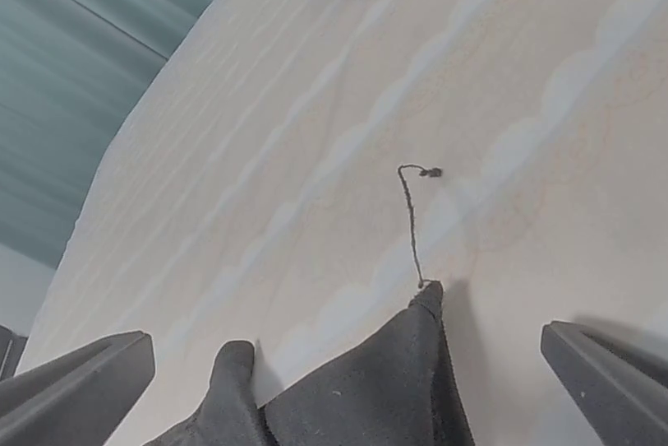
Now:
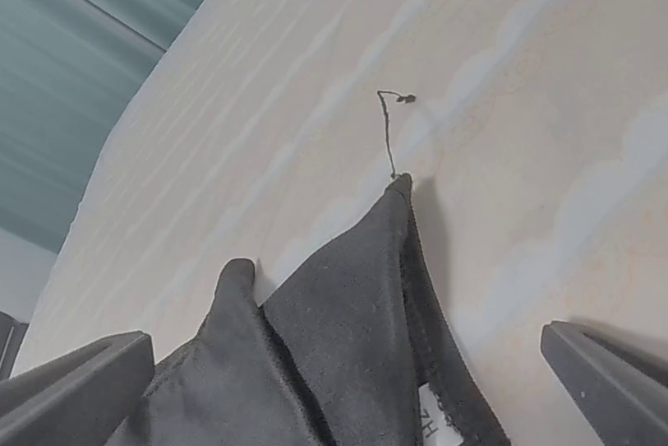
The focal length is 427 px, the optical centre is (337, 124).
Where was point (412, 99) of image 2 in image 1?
[438, 174]
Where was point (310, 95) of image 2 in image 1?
[314, 144]
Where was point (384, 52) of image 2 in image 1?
[401, 104]
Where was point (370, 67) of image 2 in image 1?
[385, 120]
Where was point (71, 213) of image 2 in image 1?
[70, 226]
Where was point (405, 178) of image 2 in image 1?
[434, 289]
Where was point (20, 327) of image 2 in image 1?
[19, 340]
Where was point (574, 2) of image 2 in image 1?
[641, 67]
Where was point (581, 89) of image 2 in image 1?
[656, 190]
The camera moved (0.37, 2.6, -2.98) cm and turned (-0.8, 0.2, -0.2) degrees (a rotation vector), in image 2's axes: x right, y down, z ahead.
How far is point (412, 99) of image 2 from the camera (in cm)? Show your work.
Match in image 1: (438, 174)
Lens distortion: small
With the camera's turn undone = (438, 174) rotated by (0.8, -0.2, 0.2) degrees = (436, 168)
Shift in y = 168 - 99 = 69 px
Pixels from centre = 168 - 124 = 44 px
Depth = (focal length × move down - pixels from centre × move ahead) / shift = (427 × 2.6 - 44 × (-2.98)) / 69 = (1110.2 - (-131.12)) / 69 = 1241.32 / 69 = 18.0 cm
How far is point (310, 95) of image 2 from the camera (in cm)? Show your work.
Match in image 1: (314, 144)
Lens distortion: small
With the camera's turn undone = (314, 144) rotated by (0.8, -0.2, 0.2) degrees = (312, 138)
Shift in y = 138 - 95 = 43 px
Pixels from centre = 138 - 124 = 14 px
Depth = (focal length × move down - pixels from centre × move ahead) / shift = (427 × 2.6 - 14 × (-2.98)) / 43 = (1110.2 - (-41.72)) / 43 = 1151.92 / 43 = 26.8 cm
